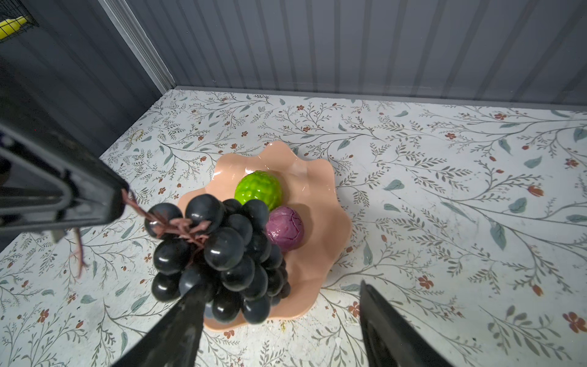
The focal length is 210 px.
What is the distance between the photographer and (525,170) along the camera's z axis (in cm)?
29.9

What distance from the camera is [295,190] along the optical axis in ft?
1.111

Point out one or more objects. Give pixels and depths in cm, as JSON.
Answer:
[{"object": "peach fruit bowl", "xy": [317, 190], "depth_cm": 31.1}]

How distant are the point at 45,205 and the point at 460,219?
389 mm

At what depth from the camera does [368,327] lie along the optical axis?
0.085 m

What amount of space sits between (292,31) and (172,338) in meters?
0.535

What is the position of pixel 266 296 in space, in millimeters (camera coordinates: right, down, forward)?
(-11, 72, 135)

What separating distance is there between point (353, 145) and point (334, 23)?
0.777ft

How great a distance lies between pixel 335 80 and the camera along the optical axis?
19.89 inches

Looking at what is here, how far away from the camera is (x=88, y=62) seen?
553 mm

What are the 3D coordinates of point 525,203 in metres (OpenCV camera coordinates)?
(0.324, 0.031, 0.275)

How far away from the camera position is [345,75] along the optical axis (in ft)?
1.598

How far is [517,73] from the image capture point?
0.363 metres

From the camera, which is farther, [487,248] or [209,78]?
[209,78]

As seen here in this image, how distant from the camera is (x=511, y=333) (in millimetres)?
211

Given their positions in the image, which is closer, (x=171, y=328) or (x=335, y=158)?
(x=171, y=328)

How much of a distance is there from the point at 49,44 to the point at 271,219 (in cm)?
66.7

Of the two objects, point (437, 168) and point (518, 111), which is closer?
point (437, 168)
